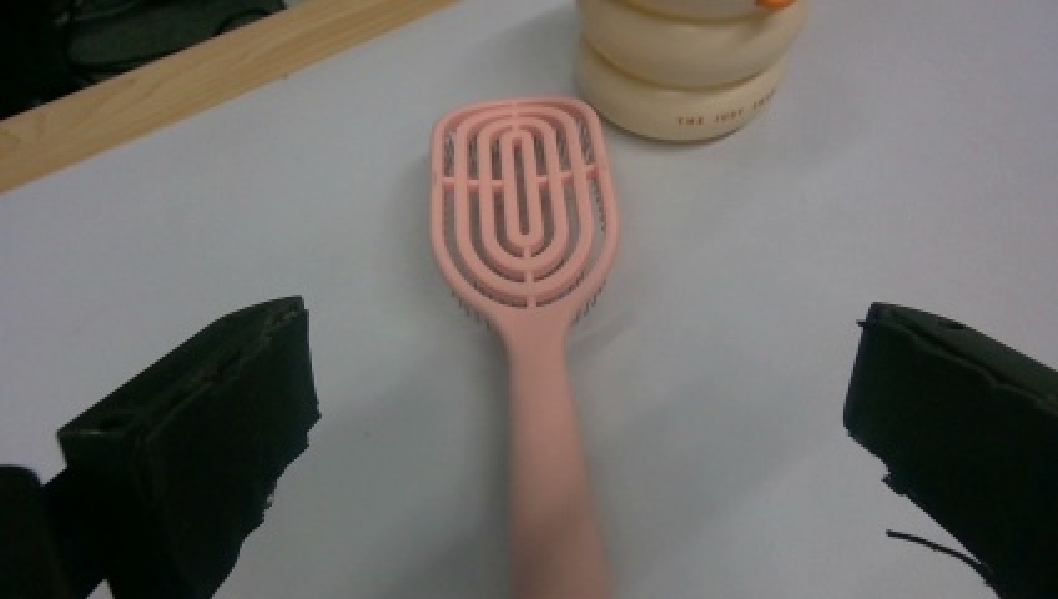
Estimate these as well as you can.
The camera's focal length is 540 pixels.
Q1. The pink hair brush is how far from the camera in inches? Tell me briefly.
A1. Estimated at 8.4 inches.

